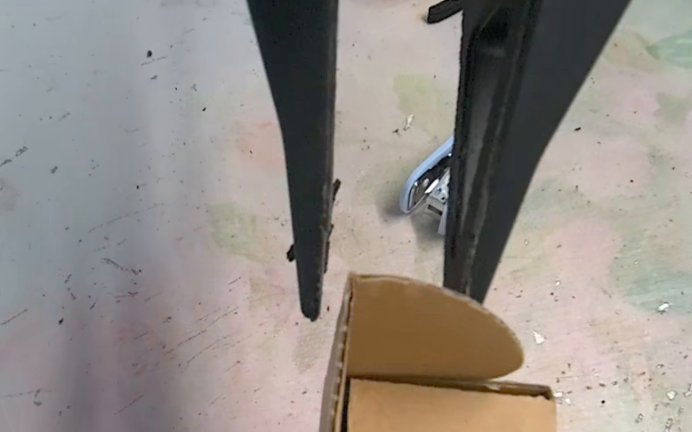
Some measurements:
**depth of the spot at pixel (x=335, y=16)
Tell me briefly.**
Around 10.3 cm.

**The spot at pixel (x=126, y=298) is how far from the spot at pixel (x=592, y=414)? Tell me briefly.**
About 25.9 cm, straight-line.

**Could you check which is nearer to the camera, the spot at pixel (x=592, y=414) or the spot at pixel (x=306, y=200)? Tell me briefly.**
the spot at pixel (x=306, y=200)

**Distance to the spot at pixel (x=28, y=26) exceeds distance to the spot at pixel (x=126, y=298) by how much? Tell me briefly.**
It's 13.5 cm farther away.

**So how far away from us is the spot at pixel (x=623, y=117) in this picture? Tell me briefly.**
Looks like 37.8 cm.

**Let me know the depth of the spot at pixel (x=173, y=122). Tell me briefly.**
The spot at pixel (x=173, y=122) sits about 41.1 cm away.

